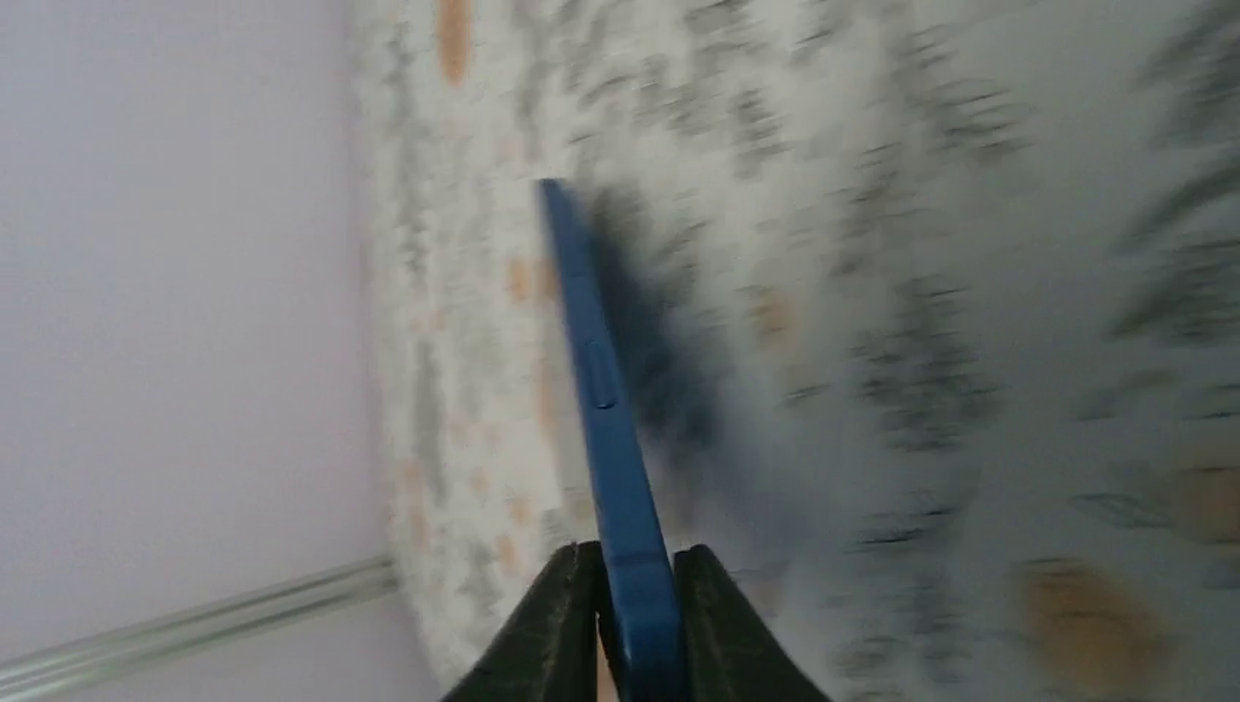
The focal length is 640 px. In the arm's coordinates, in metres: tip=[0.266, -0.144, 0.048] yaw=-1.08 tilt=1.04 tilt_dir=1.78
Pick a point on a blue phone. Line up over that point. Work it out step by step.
Blue phone: pixel (603, 410)
Spot straight below the gripper: (841, 506)
Gap right in the image ≈ -0.011 m
Gap up in the image ≈ 0.024 m
Image right, in the arm's axes = (cos(yaw), sin(yaw)) = (cos(-1.08), sin(-1.08)) = (0.471, -0.882)
Image up, in the arm's axes = (-sin(yaw), cos(yaw)) = (0.882, 0.471)
Move = gap right × image right + gap up × image up = -0.011 × (0.471, -0.882) + 0.024 × (0.882, 0.471) = (0.016, 0.021) m
New position = tip + move = (0.266, -0.144) + (0.016, 0.021) = (0.282, -0.123) m
Length of the move = √(0.016² + 0.021²) = 0.026 m
Already lined up (within 0.02 m)? 0.026 ≥ 0.02, so no
